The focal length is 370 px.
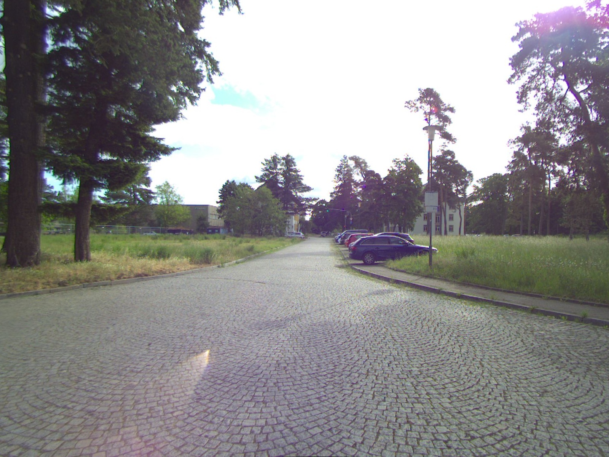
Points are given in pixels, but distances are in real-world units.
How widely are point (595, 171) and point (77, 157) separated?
34868 mm

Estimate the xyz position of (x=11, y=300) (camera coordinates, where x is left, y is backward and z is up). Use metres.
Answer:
(6.75, -8.91, -1.60)

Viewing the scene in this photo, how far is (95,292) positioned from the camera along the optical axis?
9753 mm

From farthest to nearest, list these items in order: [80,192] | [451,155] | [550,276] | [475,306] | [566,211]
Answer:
1. [451,155]
2. [566,211]
3. [80,192]
4. [550,276]
5. [475,306]

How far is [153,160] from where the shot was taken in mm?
13721

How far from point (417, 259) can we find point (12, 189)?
13586mm

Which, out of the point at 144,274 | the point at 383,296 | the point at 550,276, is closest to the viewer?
the point at 383,296

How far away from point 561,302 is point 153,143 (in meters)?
13.2

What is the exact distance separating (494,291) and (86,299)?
10031 millimetres

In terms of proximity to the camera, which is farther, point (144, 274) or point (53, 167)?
point (144, 274)

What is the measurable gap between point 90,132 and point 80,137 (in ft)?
5.32

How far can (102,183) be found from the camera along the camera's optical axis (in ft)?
41.0

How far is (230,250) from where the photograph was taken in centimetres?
2268

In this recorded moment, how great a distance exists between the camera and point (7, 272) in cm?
1033

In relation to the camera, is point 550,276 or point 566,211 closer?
point 550,276

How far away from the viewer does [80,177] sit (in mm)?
11567

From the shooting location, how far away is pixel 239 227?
73704 millimetres

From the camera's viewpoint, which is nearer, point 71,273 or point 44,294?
point 44,294

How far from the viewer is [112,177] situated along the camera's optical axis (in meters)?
12.4

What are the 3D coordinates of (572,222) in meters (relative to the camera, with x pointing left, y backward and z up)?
(-22.67, -30.77, 0.51)

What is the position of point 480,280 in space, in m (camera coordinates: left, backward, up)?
(-5.19, -10.84, -1.48)

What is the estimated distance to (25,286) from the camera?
995 centimetres

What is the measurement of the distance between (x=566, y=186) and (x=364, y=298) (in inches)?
1150
